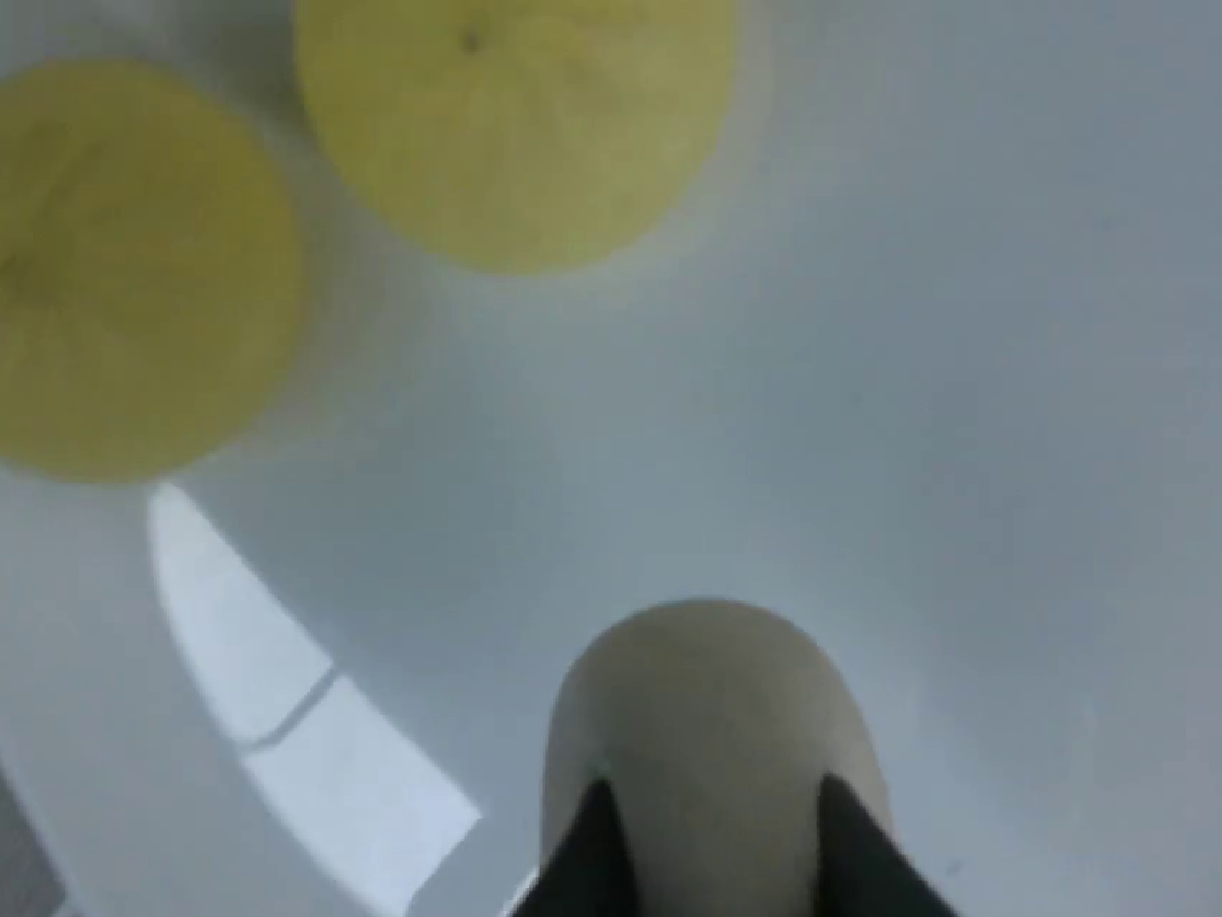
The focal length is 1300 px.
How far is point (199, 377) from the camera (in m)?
0.181
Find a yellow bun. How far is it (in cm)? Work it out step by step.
Location: (91, 264)
Edges: (94, 61), (94, 480)
Apparent span = 480 − 61 = 419 px
True span ≈ 5.6 cm
Distance = focal length × true span ÷ apparent span = 1300 × 5.6 ÷ 419 = 17.4 cm
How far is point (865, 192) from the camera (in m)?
0.187
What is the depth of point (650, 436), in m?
0.198
